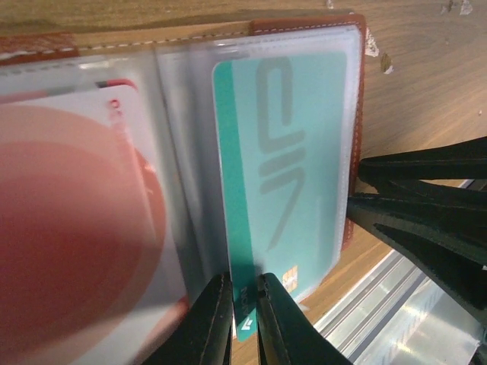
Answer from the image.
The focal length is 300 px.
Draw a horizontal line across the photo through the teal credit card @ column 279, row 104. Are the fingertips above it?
No.
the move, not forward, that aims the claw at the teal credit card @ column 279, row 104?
Needs 1.0 centimeters right and 5.6 centimeters up to point at the teal credit card.
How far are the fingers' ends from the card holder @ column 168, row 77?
Estimated at 6.7 centimeters.
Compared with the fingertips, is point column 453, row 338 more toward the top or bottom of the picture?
Point column 453, row 338 is nearer the bottom of the picture than the fingertips.
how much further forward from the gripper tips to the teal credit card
1.4 centimeters ahead.
